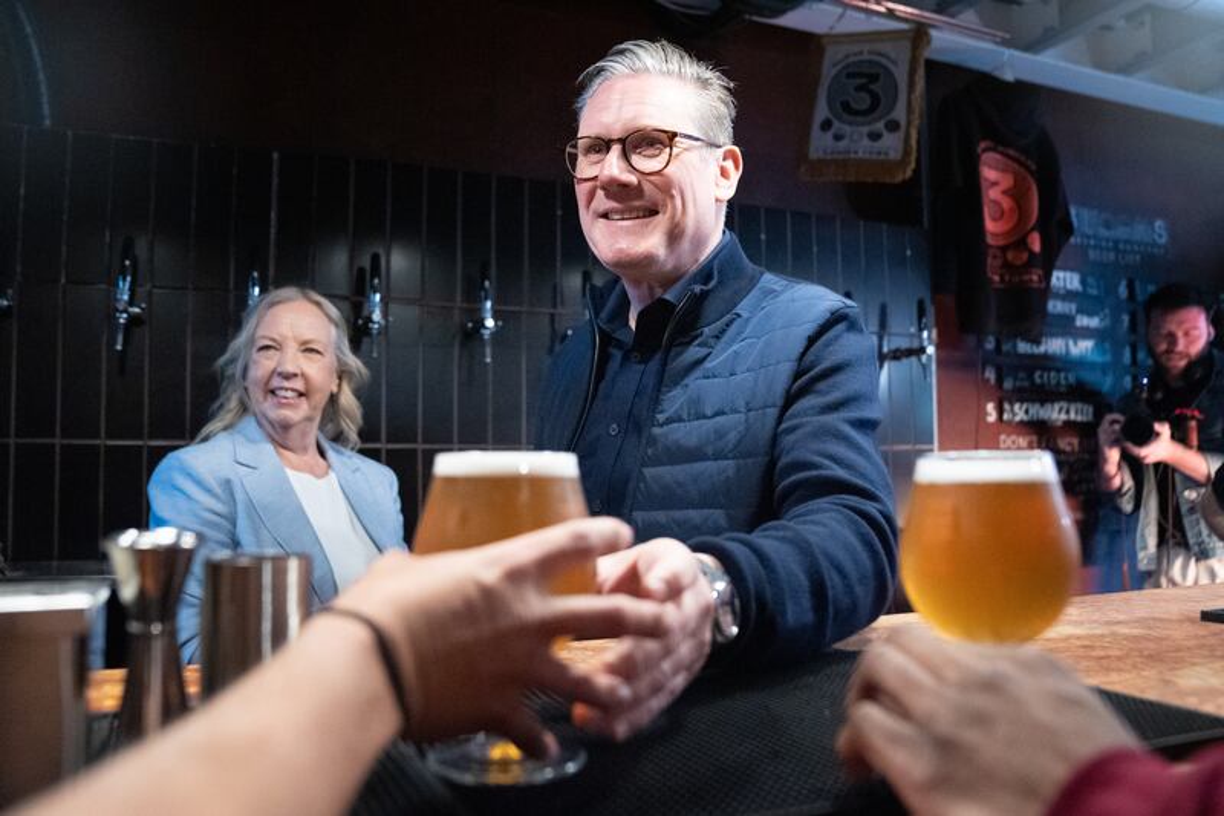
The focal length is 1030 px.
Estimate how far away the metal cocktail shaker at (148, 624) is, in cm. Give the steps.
Edge pixels: (148, 529), (159, 730)
Actual span ~ 12.4 cm
Span in pixels = sqrt((159 - 148)**2 + (730 - 529)**2) = 201 px
Depth = focal length * actual span / span in pixels = 1030 * 12.4 / 201 = 63.5 cm
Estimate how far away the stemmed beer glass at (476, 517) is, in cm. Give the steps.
Edge pixels: (503, 449), (503, 787)
Actual span ~ 26.0 cm
Span in pixels = 787 - 449 = 338 px
Depth = focal length * actual span / span in pixels = 1030 * 26.0 / 338 = 79.2 cm
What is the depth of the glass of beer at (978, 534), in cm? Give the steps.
Edge pixels: (989, 449), (989, 642)
Actual span ~ 16.0 cm
Span in pixels = 642 - 449 = 193 px
Depth = focal length * actual span / span in pixels = 1030 * 16.0 / 193 = 85.4 cm
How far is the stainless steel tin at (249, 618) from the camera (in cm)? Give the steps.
Edge pixels: (207, 558), (207, 699)
Actual span ~ 9.1 cm
Span in pixels = 699 - 558 = 141 px
Depth = focal length * actual span / span in pixels = 1030 * 9.1 / 141 = 66.5 cm
